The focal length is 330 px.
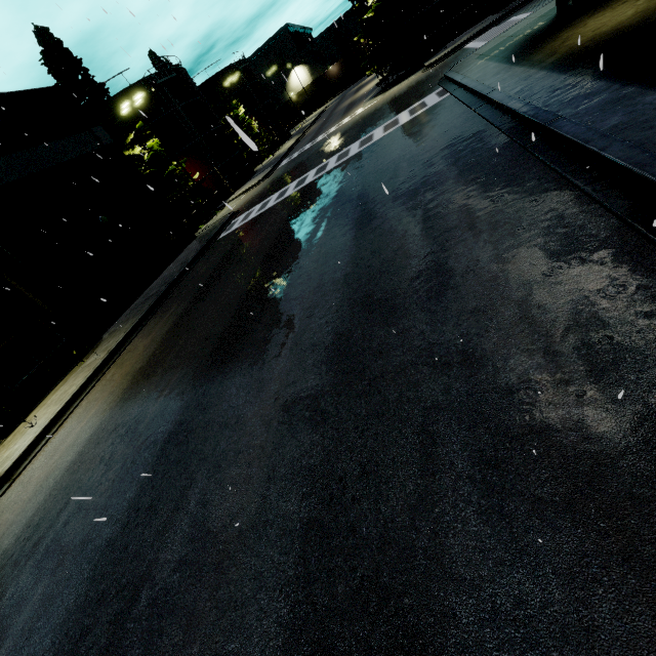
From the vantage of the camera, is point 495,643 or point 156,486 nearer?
point 495,643

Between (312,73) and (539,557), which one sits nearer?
(539,557)

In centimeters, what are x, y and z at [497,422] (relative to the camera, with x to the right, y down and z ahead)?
(164, 92, 317)

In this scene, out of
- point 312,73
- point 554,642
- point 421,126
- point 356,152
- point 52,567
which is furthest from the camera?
point 312,73

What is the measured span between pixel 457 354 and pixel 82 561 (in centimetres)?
640

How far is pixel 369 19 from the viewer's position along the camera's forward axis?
2616cm

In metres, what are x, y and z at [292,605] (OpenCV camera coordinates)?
(-0.32, 2.53, 3.00)

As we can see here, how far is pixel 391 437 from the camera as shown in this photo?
370 centimetres

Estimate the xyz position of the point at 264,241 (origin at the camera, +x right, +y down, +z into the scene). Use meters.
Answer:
(-2.59, -3.56, 13.47)

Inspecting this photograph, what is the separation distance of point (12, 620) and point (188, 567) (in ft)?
11.9

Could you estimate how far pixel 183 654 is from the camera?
321 centimetres

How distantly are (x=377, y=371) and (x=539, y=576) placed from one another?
8.72 feet

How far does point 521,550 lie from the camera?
242 cm

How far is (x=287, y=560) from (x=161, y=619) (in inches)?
66.6

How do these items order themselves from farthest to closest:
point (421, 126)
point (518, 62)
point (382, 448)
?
1. point (421, 126)
2. point (518, 62)
3. point (382, 448)

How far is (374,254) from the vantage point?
718 centimetres

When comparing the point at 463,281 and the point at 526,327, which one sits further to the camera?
the point at 463,281

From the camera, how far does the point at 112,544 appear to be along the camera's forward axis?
498 cm

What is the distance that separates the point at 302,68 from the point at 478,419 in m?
89.8

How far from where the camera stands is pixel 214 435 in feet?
18.3

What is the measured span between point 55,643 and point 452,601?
5.15 m

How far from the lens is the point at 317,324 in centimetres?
637

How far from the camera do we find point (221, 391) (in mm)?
6527
